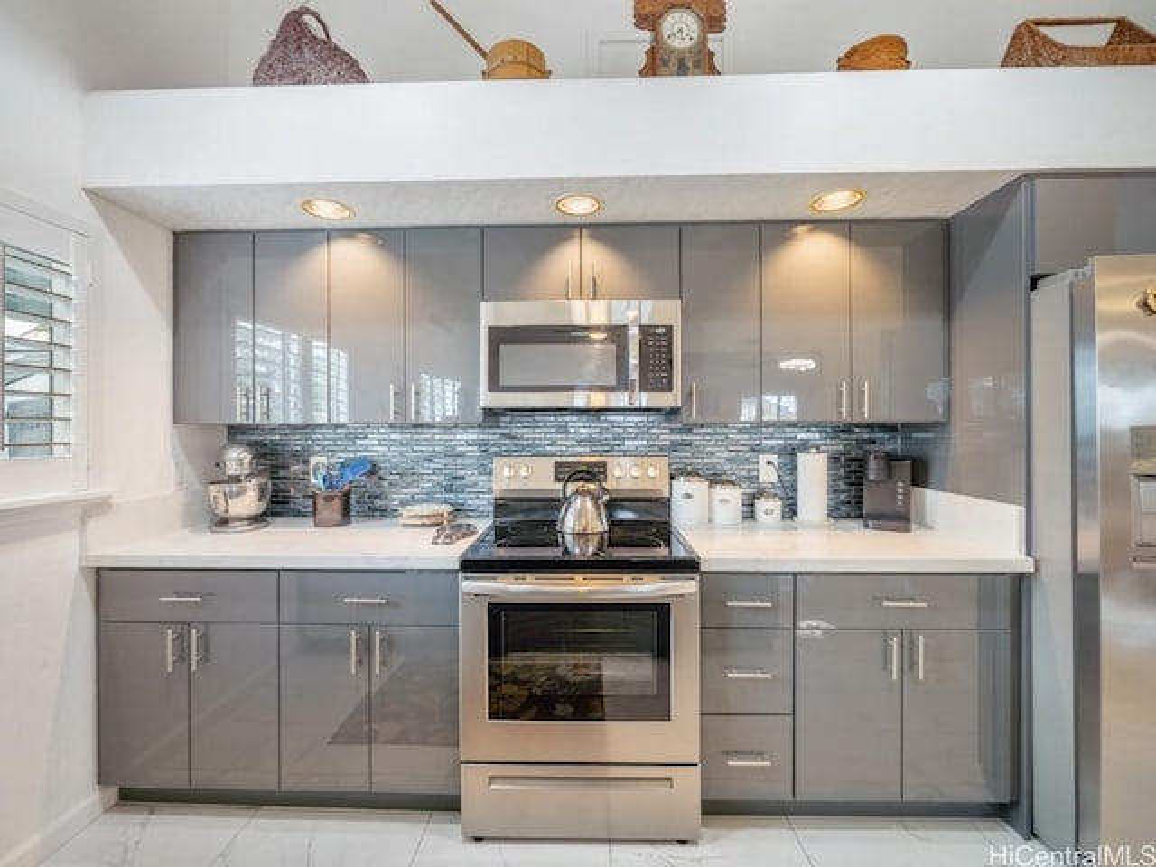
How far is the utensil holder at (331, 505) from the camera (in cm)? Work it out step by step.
Edges: (331, 489), (331, 527)
Actual size ≈ 15.9 cm
Size in the image = 527 - 489 = 38 px
Focal length ≈ 570 px
Depth = focal length × actual size / size in the image = 570 × 15.9 / 38 = 238.5 cm
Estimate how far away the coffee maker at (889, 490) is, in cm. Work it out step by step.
Edges: (887, 451), (886, 530)
Actual size ≈ 31.5 cm
Size in the image = √((887 - 886)² + (530 - 451)²) = 79 px
Depth = focal length × actual size / size in the image = 570 × 31.5 / 79 = 227.3 cm
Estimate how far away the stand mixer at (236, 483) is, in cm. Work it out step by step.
Edges: (237, 443), (237, 531)
Actual size ≈ 35.3 cm
Size in the image = 531 - 443 = 88 px
Depth = focal length × actual size / size in the image = 570 × 35.3 / 88 = 228.6 cm
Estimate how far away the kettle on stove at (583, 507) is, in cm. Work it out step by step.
Edges: (584, 468), (582, 556)
Actual size ≈ 31.3 cm
Size in the image = √((584 - 582)² + (556 - 468)²) = 88 px
Depth = focal length × actual size / size in the image = 570 × 31.3 / 88 = 202.7 cm
